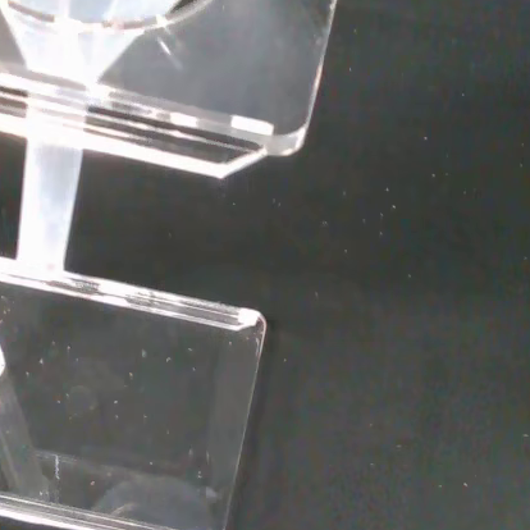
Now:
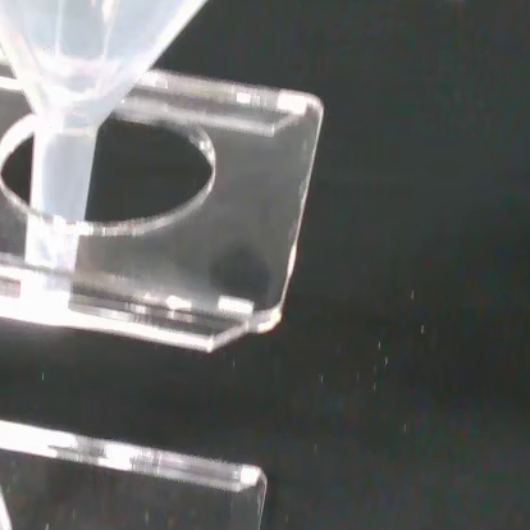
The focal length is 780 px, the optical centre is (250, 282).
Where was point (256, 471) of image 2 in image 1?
[255, 313]
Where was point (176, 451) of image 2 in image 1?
[173, 291]
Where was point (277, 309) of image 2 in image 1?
[300, 133]
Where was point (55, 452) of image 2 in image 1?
[49, 287]
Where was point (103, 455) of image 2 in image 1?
[97, 291]
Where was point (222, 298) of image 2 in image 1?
[235, 118]
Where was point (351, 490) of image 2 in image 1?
[351, 335]
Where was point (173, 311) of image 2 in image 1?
[179, 130]
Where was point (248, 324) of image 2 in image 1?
[267, 149]
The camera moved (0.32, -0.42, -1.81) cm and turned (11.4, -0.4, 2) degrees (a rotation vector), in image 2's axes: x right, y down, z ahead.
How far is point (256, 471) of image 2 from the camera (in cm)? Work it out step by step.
Match in image 1: (255, 313)
Lens distortion: small
Corrected for the turn = (255, 313) rotated by (-11.4, 0.4, -2) degrees = (265, 471)
Parallax in x = 265 - 256 = 9 px, too small to triangulate
Estimated depth ~ 32.9 cm
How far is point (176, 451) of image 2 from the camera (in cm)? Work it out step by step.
Match in image 1: (173, 291)
Lens distortion: small
Corrected for the turn = (173, 291) rotated by (-11.4, 0.4, -2) degrees = (180, 451)
Parallax in x = 180 - 176 = 4 px, too small to triangulate
Estimated depth ~ 33.7 cm
